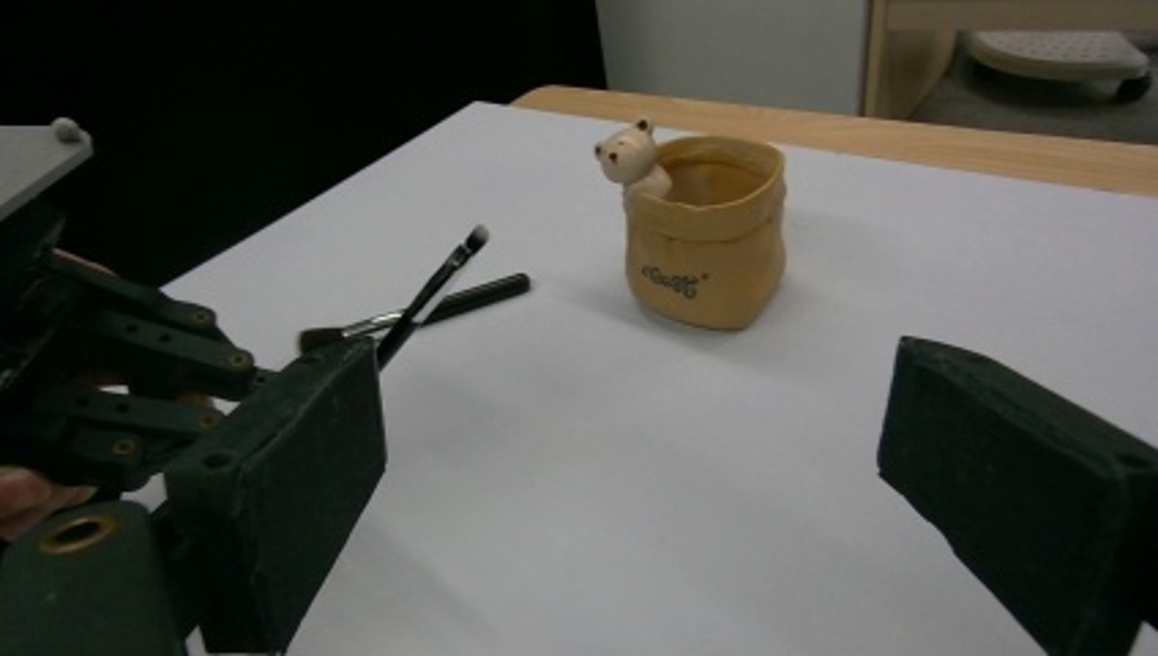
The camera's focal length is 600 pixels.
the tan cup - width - 0.072m.
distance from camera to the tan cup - 0.270m.
